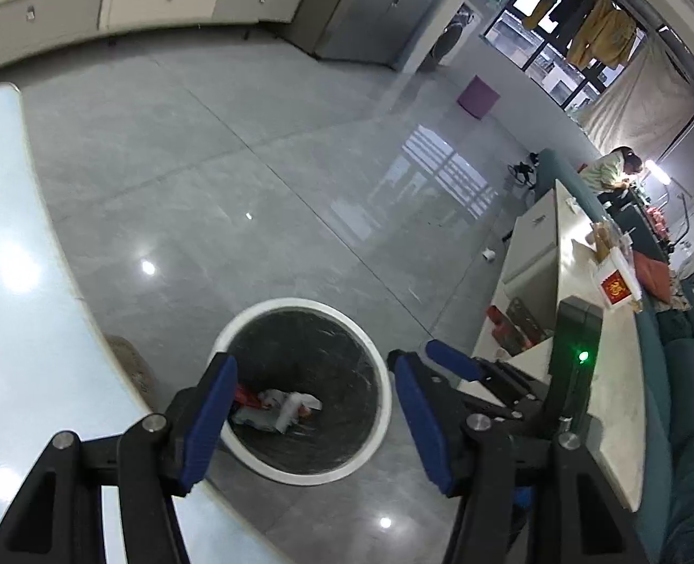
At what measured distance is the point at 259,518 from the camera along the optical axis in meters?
0.491

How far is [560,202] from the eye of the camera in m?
1.022

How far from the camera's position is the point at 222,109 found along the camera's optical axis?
3.348 ft

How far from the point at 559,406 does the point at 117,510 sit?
0.240 meters

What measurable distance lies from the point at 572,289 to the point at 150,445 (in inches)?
31.81

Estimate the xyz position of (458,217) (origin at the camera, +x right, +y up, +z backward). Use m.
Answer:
(0.505, 0.282, -1.402)

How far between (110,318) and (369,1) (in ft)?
6.726

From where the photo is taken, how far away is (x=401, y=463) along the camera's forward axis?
69.4 centimetres

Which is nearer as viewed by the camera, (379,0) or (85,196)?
(85,196)

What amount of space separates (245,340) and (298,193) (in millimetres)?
635

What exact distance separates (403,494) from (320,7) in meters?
2.227

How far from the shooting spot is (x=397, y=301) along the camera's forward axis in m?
0.948

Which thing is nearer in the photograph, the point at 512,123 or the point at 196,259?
the point at 196,259

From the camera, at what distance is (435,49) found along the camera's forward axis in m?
2.572

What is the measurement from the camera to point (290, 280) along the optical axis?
2.627 feet

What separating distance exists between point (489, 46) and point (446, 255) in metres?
3.289

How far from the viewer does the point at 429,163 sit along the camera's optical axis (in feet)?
5.119

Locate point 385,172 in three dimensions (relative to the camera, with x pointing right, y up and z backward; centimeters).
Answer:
(16.3, 44.1, -128.3)

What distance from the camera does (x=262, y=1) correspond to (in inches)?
49.67

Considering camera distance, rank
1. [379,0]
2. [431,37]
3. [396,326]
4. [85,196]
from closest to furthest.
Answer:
[85,196] → [396,326] → [379,0] → [431,37]

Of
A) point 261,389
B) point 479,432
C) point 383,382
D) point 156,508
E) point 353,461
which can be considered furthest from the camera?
point 261,389

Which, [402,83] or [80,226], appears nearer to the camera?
[80,226]

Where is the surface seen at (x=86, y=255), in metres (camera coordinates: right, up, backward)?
(-0.567, 0.053, -0.557)
